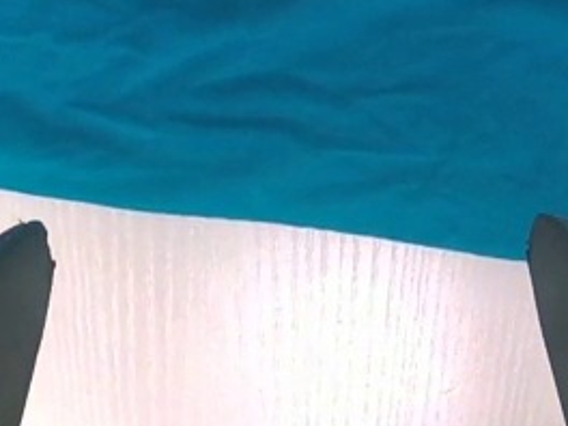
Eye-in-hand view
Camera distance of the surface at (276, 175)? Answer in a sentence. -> From the lens, the surface at (276, 175) is about 9.1 inches away.
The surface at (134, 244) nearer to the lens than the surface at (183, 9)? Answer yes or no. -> No
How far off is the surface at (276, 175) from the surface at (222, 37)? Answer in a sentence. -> From the surface at (222, 37) to the surface at (276, 175) it is 1.6 inches.
